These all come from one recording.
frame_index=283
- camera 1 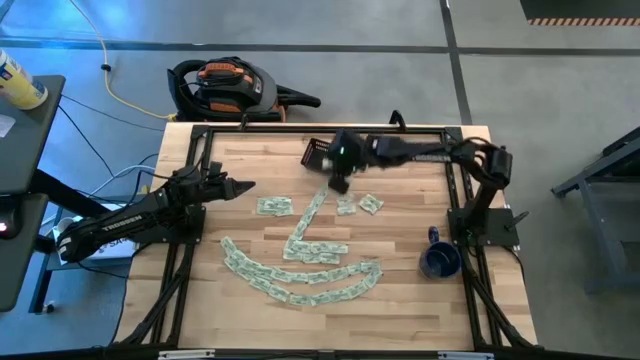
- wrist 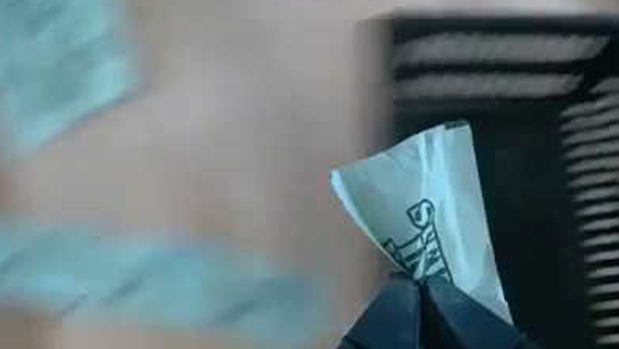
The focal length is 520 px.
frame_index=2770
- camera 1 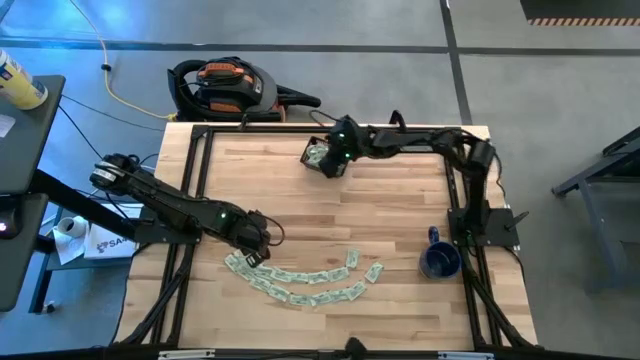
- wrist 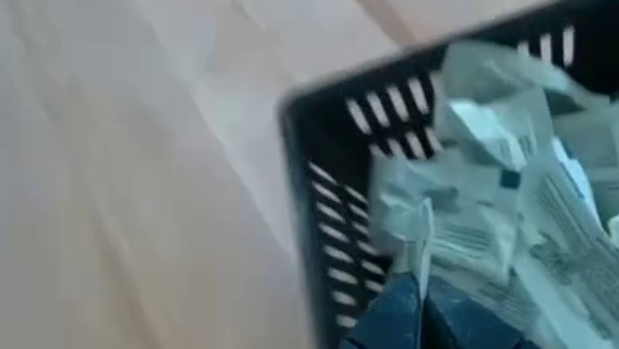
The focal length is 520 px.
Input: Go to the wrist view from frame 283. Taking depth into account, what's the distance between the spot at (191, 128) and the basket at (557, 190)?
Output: 171 millimeters.
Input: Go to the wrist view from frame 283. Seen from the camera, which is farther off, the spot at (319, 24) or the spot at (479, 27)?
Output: The spot at (319, 24).
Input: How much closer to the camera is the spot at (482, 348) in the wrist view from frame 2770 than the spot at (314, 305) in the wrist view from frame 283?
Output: 149 millimeters.
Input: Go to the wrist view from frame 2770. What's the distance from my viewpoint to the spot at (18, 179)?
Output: 280 millimeters.
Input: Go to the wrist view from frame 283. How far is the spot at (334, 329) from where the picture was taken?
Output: 215 millimeters.
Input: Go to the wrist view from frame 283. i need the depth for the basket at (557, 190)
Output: 225 millimeters.
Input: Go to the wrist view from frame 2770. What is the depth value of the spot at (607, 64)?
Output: 149 millimeters.
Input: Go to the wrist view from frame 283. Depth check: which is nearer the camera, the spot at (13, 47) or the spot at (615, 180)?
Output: The spot at (615, 180).
